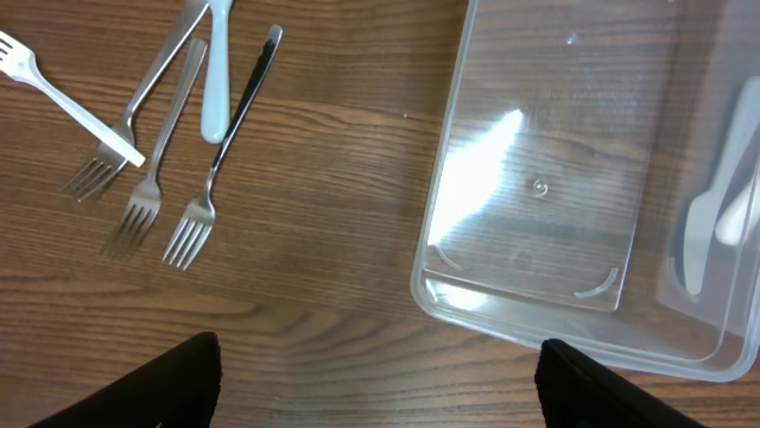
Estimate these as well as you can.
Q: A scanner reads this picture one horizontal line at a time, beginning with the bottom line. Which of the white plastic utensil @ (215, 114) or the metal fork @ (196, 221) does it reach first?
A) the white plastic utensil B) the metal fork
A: B)
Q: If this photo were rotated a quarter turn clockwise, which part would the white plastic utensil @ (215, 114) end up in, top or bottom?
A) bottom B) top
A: B)
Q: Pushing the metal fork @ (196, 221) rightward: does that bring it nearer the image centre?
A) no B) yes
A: B)
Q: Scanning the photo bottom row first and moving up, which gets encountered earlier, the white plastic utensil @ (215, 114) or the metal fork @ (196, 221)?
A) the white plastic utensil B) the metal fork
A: B)
